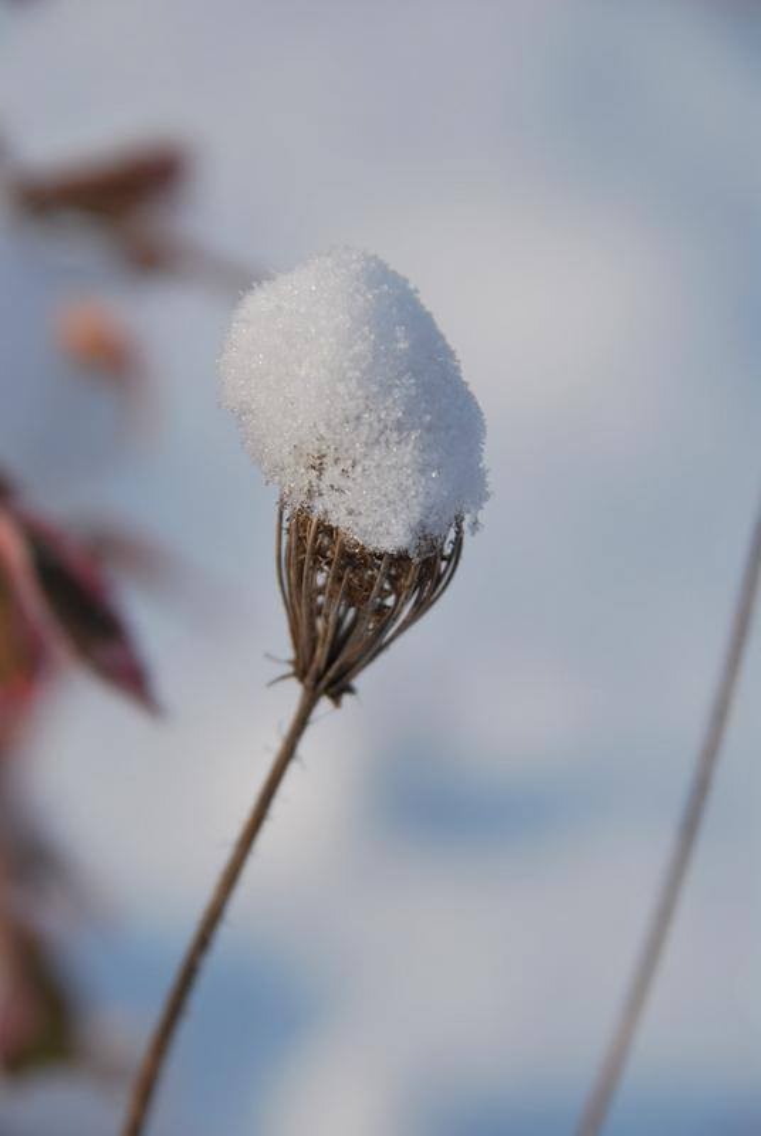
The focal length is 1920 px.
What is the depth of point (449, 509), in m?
0.245
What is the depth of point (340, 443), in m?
0.239
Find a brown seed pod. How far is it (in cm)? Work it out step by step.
Location: (351, 597)
Edges: (290, 631), (462, 531)
Size in pixels = √((462 - 290)² + (631 - 531)²) = 199 px
Physical size ≈ 2.6 cm
Distance = focal length · physical size / size in pixels = 1920 · 2.6 / 199 = 25.1 cm
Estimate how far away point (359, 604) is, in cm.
25.2
